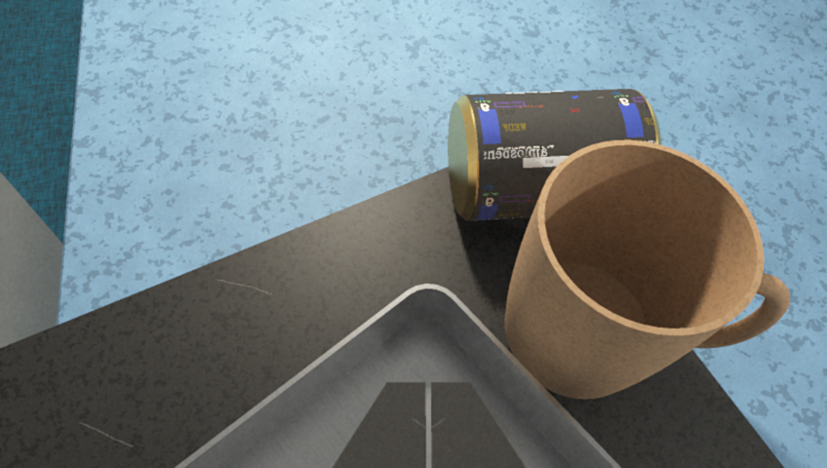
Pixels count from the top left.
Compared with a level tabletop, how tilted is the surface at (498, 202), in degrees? ~80°
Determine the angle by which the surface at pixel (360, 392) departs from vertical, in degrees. ~90°
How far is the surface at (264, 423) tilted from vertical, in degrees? ~0°
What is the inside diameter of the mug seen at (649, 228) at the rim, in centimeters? ~8.9 centimetres
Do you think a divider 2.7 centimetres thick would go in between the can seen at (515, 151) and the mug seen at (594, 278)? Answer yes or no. no
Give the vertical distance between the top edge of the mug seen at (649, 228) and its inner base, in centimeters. ~10.4 centimetres
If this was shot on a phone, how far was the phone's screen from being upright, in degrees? ~59°
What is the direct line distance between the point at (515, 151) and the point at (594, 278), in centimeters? ~9.3 centimetres
